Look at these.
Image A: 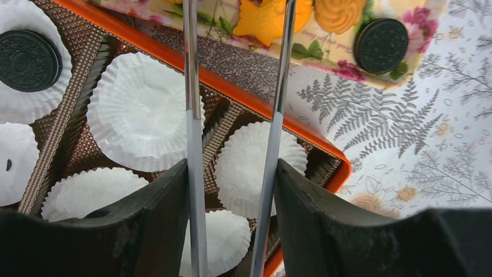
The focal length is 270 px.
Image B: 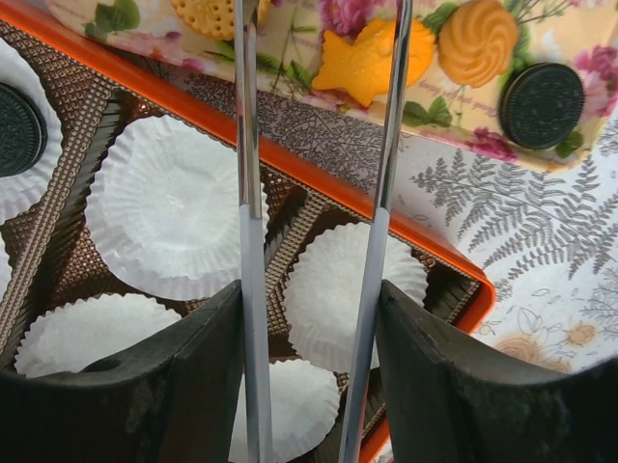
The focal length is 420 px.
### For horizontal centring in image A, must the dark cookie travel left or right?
left

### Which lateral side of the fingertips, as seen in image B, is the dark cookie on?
right

